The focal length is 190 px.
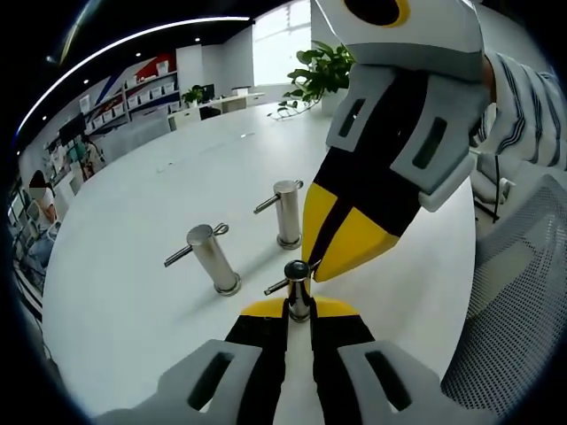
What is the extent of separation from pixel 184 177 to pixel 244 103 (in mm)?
3128

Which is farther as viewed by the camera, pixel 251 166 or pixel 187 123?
pixel 187 123

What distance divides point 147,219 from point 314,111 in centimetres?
84.6

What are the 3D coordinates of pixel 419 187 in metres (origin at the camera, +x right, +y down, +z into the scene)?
(0.049, -0.011, 0.062)

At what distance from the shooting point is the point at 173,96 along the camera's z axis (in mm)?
3312

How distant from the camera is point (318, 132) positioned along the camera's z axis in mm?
495

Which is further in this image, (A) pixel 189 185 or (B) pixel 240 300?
(A) pixel 189 185

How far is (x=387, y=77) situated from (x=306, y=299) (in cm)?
13.4

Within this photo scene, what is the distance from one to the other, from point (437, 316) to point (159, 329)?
0.797 feet

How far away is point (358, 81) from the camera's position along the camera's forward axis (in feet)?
0.273

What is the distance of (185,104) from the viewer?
241.9cm

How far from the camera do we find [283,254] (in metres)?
0.177

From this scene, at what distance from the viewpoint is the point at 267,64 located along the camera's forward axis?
2837 millimetres

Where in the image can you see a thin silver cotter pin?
[276, 287]

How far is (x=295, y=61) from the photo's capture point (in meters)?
2.455

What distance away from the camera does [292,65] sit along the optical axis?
100.25 inches

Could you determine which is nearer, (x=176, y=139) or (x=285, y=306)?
(x=285, y=306)

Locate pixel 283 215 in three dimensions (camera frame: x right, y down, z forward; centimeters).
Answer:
(-1.0, 0.0, 15.9)
